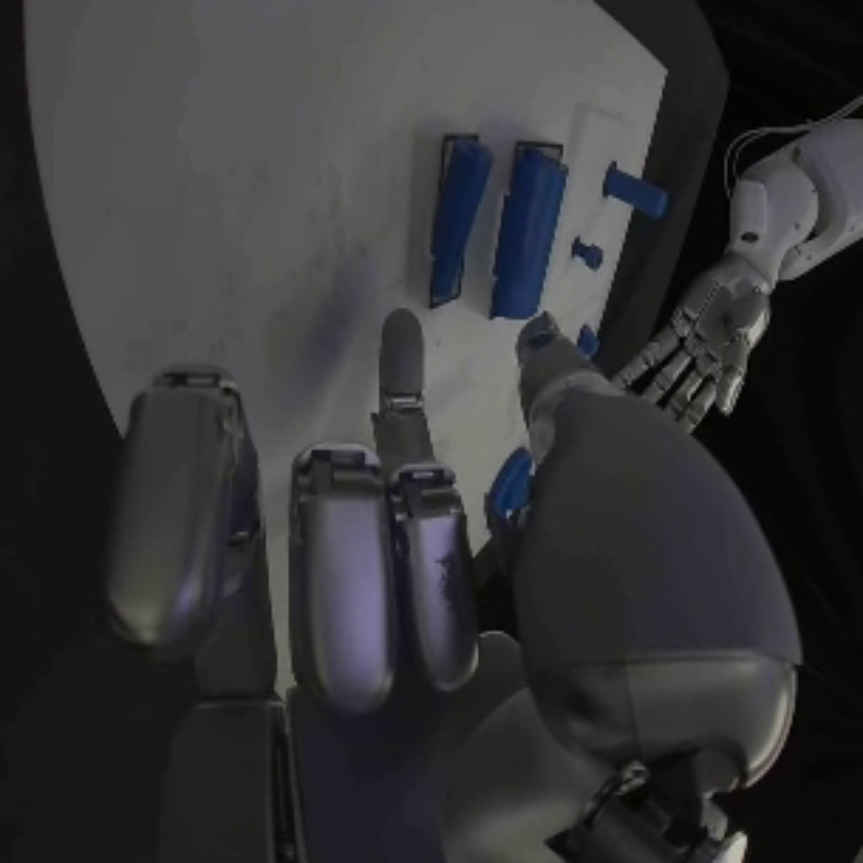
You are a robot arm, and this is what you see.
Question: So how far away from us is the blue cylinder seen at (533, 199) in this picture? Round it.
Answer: 15 centimetres

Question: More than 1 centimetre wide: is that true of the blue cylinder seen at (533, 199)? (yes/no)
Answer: yes

